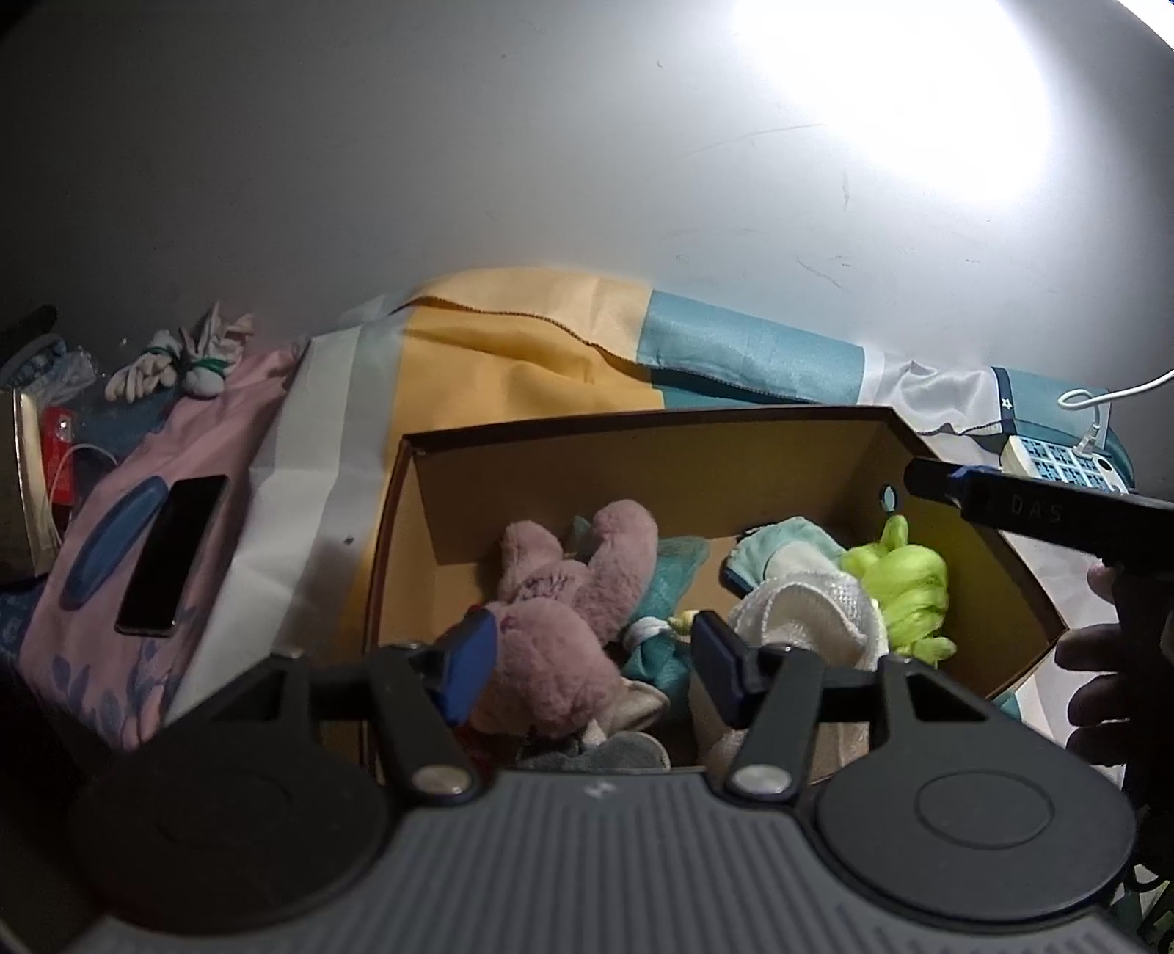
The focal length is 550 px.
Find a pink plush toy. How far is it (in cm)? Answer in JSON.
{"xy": [556, 607], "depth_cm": 23.7}
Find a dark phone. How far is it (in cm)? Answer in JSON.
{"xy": [148, 610], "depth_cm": 31.2}
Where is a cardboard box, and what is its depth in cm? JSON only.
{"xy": [715, 475], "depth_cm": 35.1}
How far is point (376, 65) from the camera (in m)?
0.38
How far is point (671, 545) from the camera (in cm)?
33.8
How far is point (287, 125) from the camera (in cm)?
40.4
